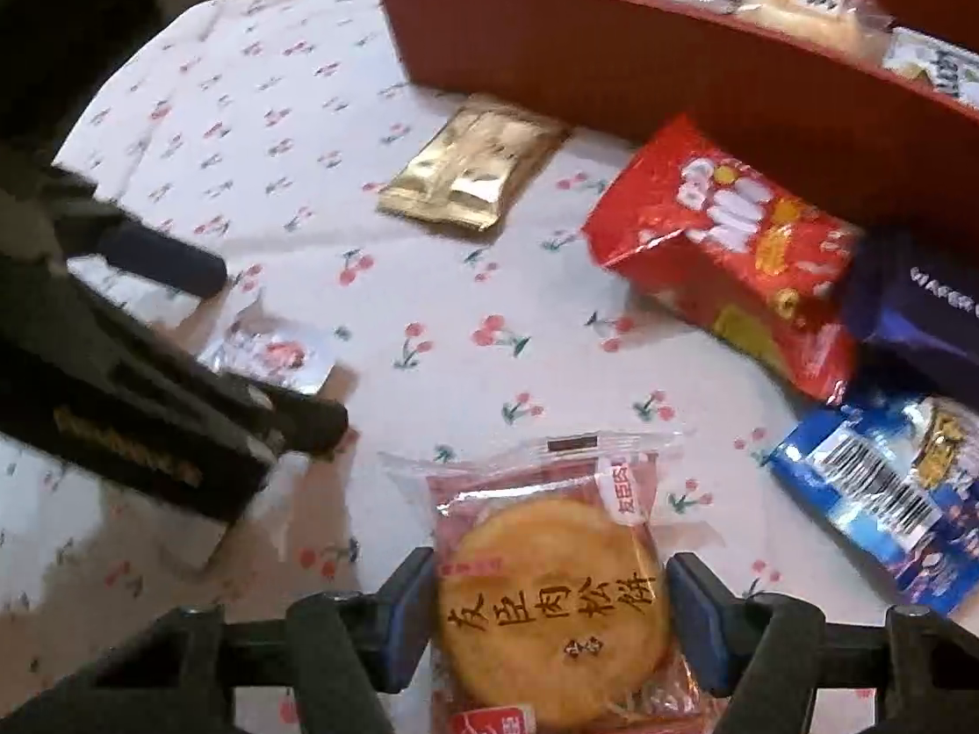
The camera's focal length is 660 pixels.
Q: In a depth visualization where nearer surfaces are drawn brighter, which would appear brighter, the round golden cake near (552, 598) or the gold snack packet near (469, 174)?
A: the round golden cake
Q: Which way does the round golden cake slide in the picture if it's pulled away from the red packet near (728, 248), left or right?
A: left
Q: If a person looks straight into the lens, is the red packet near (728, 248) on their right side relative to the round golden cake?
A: no
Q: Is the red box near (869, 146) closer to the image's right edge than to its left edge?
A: yes
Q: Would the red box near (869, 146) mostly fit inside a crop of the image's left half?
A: no
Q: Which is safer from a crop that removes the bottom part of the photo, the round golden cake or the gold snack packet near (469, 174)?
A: the gold snack packet
